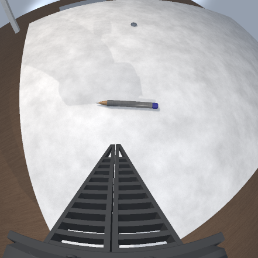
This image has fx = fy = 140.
Along where the gripper points, the separation between its tips and the pen is 96 mm.
In the eye-in-hand camera, the up/down gap between the gripper's aim and the pen is 20 mm up.
The lateral move that lines the hand up with the pen is 21 mm right.
